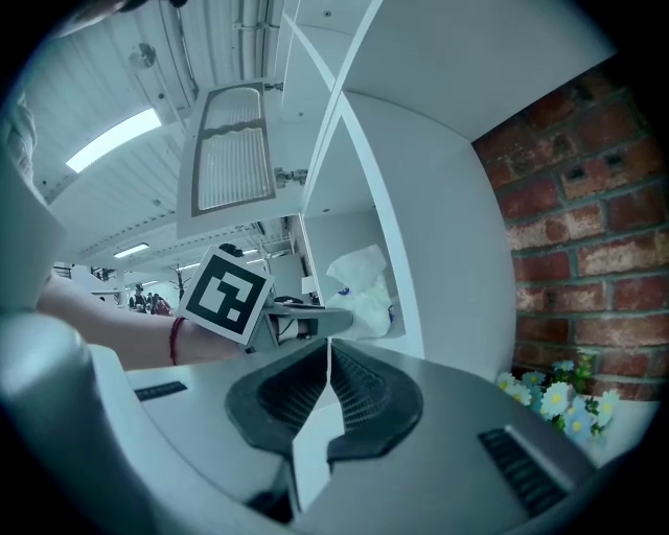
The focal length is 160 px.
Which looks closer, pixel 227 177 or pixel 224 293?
pixel 224 293

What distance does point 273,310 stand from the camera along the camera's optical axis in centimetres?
13.6

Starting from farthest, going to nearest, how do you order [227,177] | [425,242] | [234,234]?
[234,234] > [227,177] > [425,242]

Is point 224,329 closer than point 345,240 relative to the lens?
Yes

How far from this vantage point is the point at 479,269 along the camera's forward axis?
115 mm

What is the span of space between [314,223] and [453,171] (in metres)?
0.28

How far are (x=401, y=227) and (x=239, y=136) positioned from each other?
52.2 cm

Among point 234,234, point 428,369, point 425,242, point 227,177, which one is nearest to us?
point 428,369

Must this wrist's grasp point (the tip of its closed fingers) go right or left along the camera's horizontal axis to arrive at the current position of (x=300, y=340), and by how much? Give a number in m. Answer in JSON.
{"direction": "left", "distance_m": 0.027}

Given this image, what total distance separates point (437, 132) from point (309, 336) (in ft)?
0.89

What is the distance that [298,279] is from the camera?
7.648 ft

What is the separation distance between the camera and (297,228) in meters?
2.56

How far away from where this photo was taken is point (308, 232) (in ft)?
1.14

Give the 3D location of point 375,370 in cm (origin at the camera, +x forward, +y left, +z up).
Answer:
(6.6, -2.1, -5.1)

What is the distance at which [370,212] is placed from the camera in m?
0.40

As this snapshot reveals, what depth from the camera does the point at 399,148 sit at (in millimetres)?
100

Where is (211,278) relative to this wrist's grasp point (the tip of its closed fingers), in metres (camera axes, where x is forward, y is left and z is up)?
(0.005, 0.092, 0.041)

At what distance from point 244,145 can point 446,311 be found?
541mm

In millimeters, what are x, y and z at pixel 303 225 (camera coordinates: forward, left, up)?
(355, 66, 89)

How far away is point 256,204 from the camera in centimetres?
33.3

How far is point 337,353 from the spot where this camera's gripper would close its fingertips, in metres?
0.02

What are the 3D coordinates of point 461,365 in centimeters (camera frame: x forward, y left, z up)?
(9.8, -10.9, -8.6)

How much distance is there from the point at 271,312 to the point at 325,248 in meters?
0.24

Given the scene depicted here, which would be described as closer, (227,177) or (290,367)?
(290,367)

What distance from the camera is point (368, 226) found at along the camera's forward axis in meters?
0.40

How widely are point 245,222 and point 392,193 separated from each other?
1.096 ft

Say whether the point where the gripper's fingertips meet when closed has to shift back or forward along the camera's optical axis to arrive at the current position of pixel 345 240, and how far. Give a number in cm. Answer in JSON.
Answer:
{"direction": "forward", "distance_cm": 26.5}
